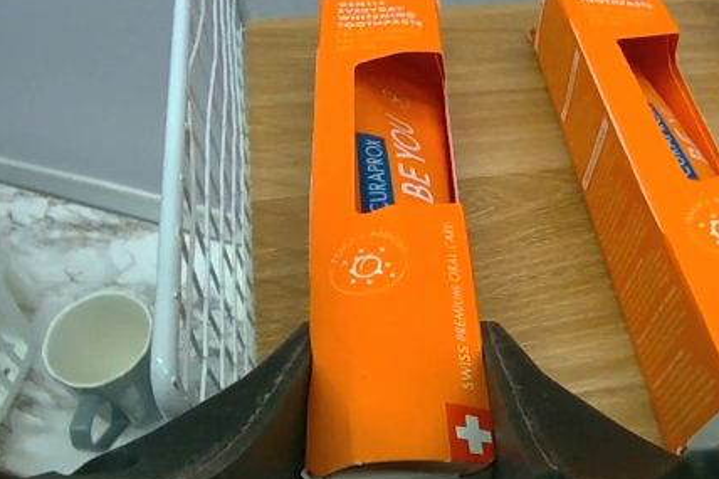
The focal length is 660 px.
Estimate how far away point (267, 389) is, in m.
0.103
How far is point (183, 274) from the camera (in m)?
0.105
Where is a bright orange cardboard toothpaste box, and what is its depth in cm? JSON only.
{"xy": [388, 231], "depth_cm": 13.8}
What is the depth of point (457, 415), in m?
0.111
